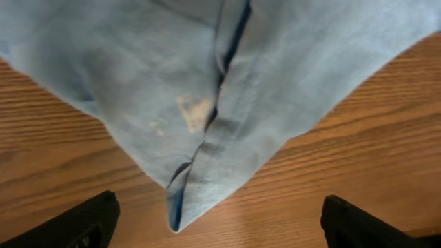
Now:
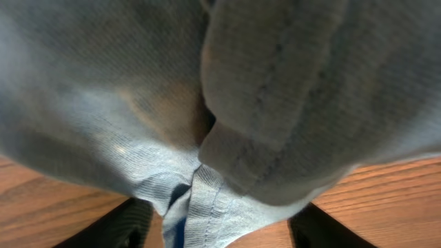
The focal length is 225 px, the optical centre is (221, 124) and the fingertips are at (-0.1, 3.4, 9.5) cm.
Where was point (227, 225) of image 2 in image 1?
[210, 193]
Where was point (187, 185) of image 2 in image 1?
[189, 162]
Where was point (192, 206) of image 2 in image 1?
[190, 176]
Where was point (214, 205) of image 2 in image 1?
[204, 175]
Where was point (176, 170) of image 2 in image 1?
[184, 151]
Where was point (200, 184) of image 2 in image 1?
[200, 156]
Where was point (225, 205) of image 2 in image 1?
[211, 174]
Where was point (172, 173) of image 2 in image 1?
[181, 155]
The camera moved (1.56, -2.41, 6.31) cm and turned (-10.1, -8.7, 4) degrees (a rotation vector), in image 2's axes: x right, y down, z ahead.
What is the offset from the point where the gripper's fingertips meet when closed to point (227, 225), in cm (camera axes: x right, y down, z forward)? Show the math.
Match in image 1: (210, 193)
Lens distortion: small
With the camera's turn undone = (210, 193) rotated by (10.1, 8.7, -4) degrees = (247, 151)
Disparity in y = 151 - 225 = -74 px
Pixels from centre = 151 - 124 = 27 px
Depth = (focal length × move down - pixels from centre × move ahead) / disparity = (225 × (-2.41) - 27 × 6.31) / (-74) = (-542.25 - 170.37) / (-74) = -712.62 / (-74) = 9.6 cm
Right of the camera = (x - centre x) × depth / focal length = (227 - 221) × 9.6 / 225 = 0.3 cm
Down from the camera = (y - centre y) × depth / focal length = (225 - 124) × 9.6 / 225 = 4.3 cm
Offset = (right, down, depth) - fingertips = (0.3, 4.3, 9.6) - (-0.1, 3.4, 9.5) = (0.4, 0.9, 0.1) cm
If I closed now, would that point be between the fingertips? yes
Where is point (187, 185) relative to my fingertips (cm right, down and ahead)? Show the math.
Match in image 1: (189, 162)
Lens distortion: small
With the camera's turn undone = (189, 162) rotated by (10.1, 8.7, -4) degrees = (225, 123)
Disparity in y = 123 - 185 = -62 px
Pixels from centre = 123 - 124 = -1 px
Depth = (focal length × move down - pixels from centre × move ahead) / disparity = (225 × (-2.41) - (-1) × 6.31) / (-62) = (-542.25 - (-6.31)) / (-62) = -535.94 / (-62) = 8.6 cm
Right of the camera = (x - centre x) × depth / focal length = (187 - 221) × 8.6 / 225 = -1.3 cm
Down from the camera = (y - centre y) × depth / focal length = (185 - 124) × 8.6 / 225 = 2.3 cm
Offset = (right, down, depth) - fingertips = (-1.3, 2.3, 8.6) - (-0.1, 3.4, 9.5) = (-1.2, -1.1, -0.9) cm
If I closed now, would that point be between the fingertips? maybe
